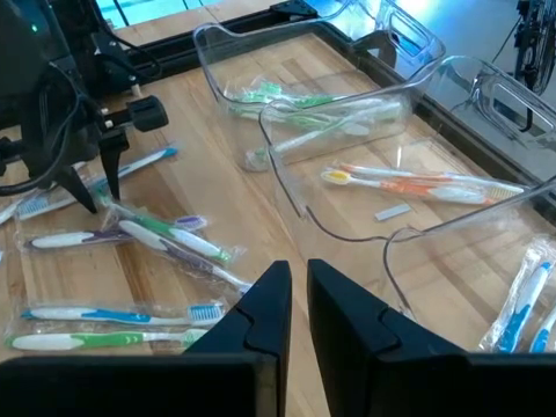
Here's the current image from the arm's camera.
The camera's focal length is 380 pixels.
[request] Distance of the spot at <495, 112> from camera < 29 cm?
[1] Yes [2] No
[reply] [2] No
[request] In this image, which is closer: the spot at <184, 339> or the spot at <280, 46>?
[1] the spot at <184, 339> [2] the spot at <280, 46>
[reply] [1] the spot at <184, 339>
[request] I'd like the distance from the camera to the spot at <419, 205>.
[1] 86.4 cm [2] 184.5 cm [3] 18.9 cm [4] 40.4 cm
[reply] [4] 40.4 cm
[request] The spot at <146, 124> and the spot at <533, 21>: which one is nearer to the camera?
[1] the spot at <533, 21> [2] the spot at <146, 124>
[reply] [2] the spot at <146, 124>
[request] Please verify whether the lens is less than 50 cm from the spot at <477, 297>.
[1] No [2] Yes
[reply] [2] Yes
[request] Determine the distance from the spot at <146, 124> to the spot at <533, 21>.
[1] 751.5 cm [2] 465.1 cm [3] 178.2 cm [4] 287.9 cm
[reply] [3] 178.2 cm
